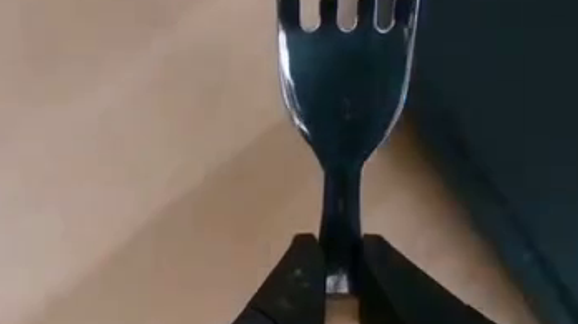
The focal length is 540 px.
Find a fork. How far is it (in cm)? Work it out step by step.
Location: (344, 65)
Endpoints: (281, 81), (407, 81)
Size in pixels = 407 - 281 = 126 px
Actual size ≈ 2.4 cm
Depth = focal length * actual size / size in pixels = 540 * 2.4 / 126 = 10.3 cm
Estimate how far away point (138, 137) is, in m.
0.183
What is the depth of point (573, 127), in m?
0.210
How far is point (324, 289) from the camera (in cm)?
8.1
